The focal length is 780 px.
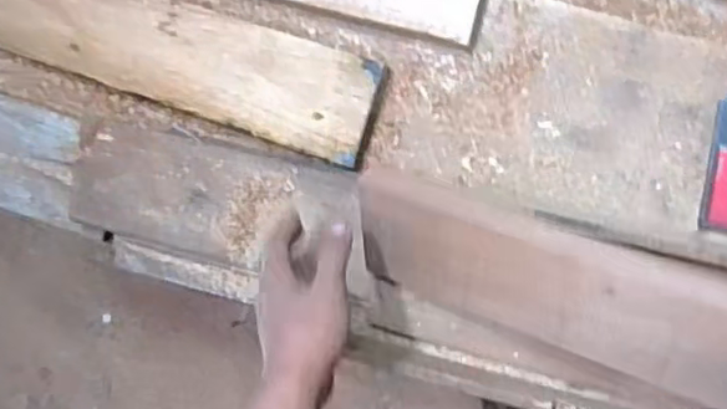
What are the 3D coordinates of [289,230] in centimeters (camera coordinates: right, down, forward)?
(-5.8, 2.0, 64.2)

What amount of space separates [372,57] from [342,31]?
0.136ft

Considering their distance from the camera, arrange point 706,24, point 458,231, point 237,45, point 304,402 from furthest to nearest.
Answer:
point 237,45 → point 706,24 → point 458,231 → point 304,402

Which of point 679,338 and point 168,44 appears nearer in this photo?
point 679,338

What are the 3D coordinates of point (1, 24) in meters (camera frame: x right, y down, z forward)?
(-0.386, -0.195, 0.866)

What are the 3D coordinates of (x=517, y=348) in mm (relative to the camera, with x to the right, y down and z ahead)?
(137, 126, 687)

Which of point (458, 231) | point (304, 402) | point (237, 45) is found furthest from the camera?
point (237, 45)

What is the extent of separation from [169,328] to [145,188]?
820mm

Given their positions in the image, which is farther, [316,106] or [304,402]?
[316,106]

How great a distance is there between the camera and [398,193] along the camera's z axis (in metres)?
0.630

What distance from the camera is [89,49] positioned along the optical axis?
83.2 centimetres

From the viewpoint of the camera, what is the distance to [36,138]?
2.836ft

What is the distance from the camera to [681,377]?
0.572 m

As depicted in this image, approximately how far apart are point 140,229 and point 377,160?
0.800ft

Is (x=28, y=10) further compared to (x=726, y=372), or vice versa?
(x=28, y=10)

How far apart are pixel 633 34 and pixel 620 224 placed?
0.587 feet

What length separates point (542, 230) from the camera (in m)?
0.581

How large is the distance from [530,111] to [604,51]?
89 mm

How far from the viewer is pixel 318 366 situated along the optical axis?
551mm

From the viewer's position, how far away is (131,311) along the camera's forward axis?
5.054ft

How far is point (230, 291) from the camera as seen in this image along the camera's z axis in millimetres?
778

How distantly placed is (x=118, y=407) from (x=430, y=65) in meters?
1.058

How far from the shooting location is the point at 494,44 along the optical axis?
749mm
